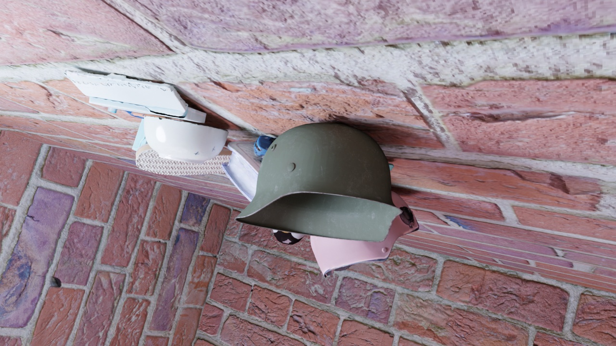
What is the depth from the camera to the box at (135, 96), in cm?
73.5
